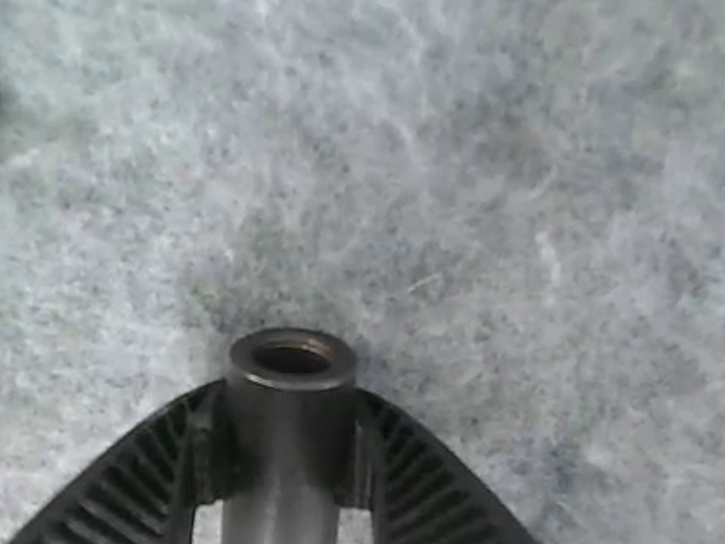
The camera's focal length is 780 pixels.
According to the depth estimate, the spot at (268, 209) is 11 cm from the camera.
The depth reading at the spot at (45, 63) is 11 cm.
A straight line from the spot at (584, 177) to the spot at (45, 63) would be 8 cm long.
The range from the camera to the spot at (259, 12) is 10 cm.
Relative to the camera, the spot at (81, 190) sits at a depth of 11 cm.
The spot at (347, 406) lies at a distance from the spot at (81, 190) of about 5 cm.
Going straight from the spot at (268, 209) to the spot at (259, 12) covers 3 cm.
